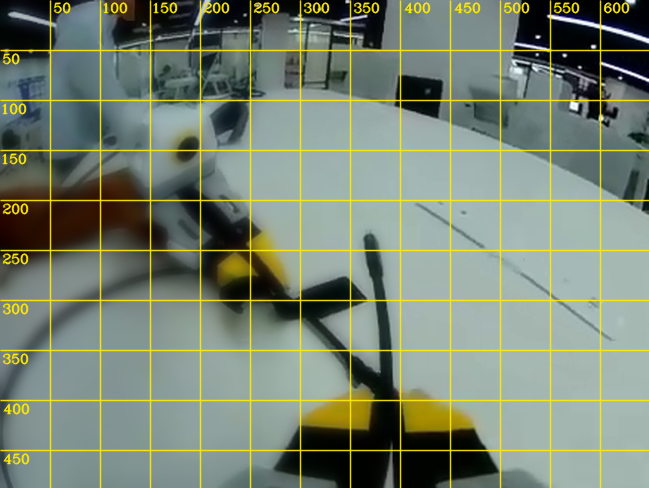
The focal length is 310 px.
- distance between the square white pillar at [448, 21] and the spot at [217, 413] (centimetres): 301.1
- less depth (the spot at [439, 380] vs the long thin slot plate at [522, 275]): spot at [439, 380]
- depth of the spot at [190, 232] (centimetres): 23.9
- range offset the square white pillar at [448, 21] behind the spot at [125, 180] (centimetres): 180.0
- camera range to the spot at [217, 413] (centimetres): 16.1
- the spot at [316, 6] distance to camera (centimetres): 501.3
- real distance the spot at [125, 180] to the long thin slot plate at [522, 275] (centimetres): 42.2
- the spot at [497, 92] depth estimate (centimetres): 200.0
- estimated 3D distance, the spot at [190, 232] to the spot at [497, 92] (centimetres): 258.4
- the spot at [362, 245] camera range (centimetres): 31.5
